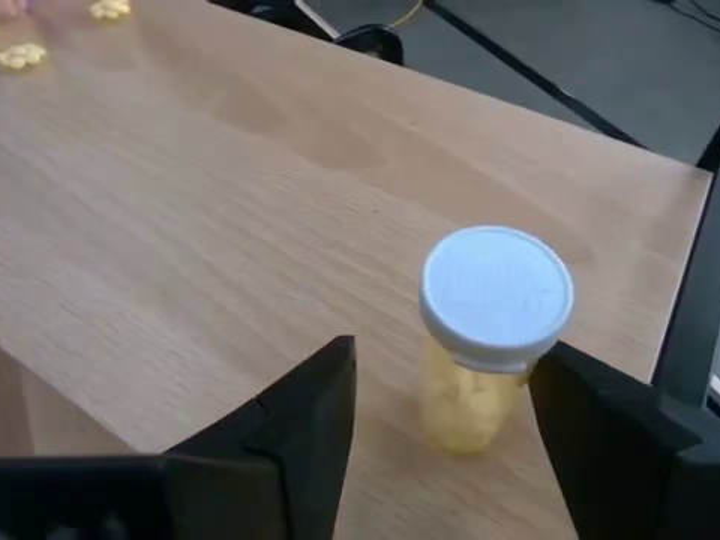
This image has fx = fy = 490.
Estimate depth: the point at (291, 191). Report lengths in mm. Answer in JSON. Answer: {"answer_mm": 187}
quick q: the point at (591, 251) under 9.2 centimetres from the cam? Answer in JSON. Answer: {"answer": false}
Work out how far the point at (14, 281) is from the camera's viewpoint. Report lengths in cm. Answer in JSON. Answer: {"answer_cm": 16.8}
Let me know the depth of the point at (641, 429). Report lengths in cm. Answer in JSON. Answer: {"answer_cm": 6.1}
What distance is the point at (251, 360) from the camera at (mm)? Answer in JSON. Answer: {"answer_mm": 145}
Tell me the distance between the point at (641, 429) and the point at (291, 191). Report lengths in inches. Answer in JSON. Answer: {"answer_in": 5.9}
